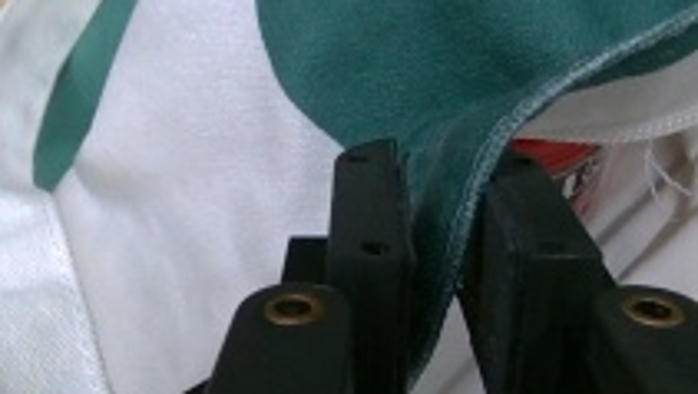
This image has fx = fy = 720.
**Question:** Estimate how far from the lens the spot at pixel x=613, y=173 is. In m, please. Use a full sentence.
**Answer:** In this image, the depth of the spot at pixel x=613, y=173 is roughly 0.222 m.

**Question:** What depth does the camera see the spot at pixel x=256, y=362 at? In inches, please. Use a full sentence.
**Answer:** The camera is separated from the spot at pixel x=256, y=362 by 2.7 in.

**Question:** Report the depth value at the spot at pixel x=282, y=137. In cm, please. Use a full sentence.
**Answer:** Along the camera's viewing axis, the spot at pixel x=282, y=137 is 15.7 cm out.

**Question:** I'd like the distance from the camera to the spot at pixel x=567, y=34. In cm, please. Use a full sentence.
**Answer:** The spot at pixel x=567, y=34 appears at a camera distance of 12.9 cm.

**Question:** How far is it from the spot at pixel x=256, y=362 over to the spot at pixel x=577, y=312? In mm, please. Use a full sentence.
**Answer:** The segment joining the spot at pixel x=256, y=362 and the spot at pixel x=577, y=312 has a length of 36 mm.

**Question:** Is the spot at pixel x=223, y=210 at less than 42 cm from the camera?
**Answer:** Yes.

